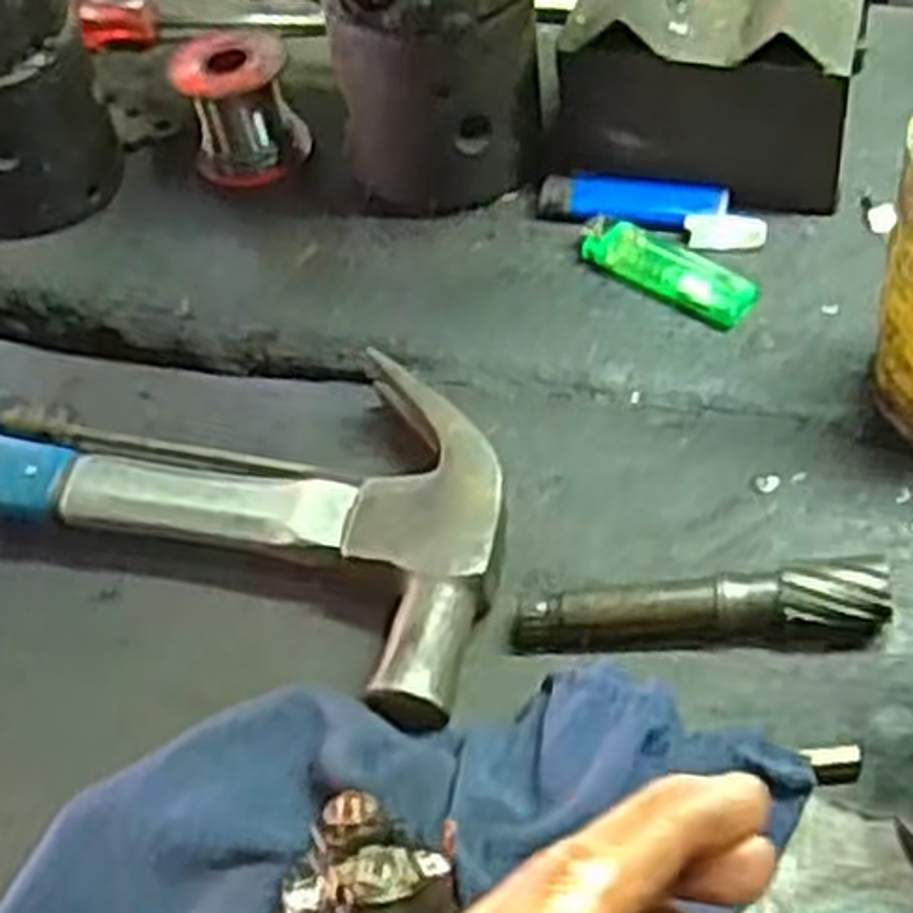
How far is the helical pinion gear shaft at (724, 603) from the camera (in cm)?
41.4
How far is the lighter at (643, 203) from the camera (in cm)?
56.3
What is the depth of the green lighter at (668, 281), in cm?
53.6
